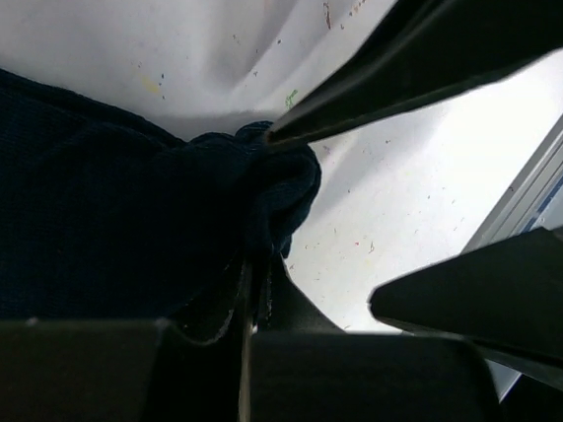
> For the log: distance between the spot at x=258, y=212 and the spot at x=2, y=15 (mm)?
84mm.
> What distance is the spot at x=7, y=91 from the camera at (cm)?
9cm.
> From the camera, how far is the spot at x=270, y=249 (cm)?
14cm.
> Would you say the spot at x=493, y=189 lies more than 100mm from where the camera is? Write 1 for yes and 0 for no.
1
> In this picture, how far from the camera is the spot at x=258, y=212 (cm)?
13cm.
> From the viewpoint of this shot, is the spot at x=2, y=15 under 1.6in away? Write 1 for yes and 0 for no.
0
